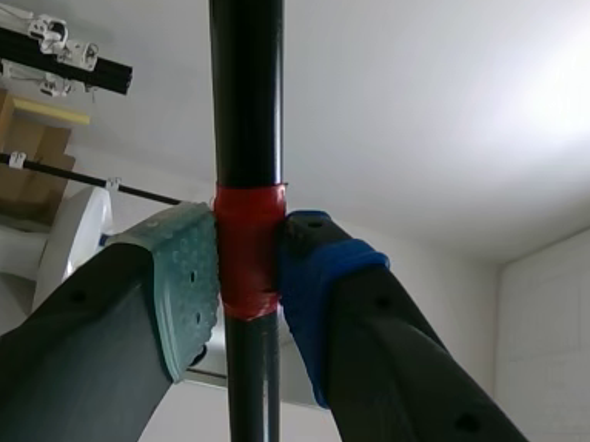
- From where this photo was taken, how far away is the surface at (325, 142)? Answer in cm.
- Roughly 214.5 centimetres from the viewpoint.
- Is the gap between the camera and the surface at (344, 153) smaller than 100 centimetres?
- No.
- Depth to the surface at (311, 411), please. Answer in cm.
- Maybe 258.8 centimetres.
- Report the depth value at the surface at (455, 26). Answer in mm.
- It's 1503 millimetres away.
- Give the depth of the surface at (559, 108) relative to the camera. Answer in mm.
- Roughly 1728 millimetres from the viewpoint.
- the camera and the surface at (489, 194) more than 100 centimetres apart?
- Yes.
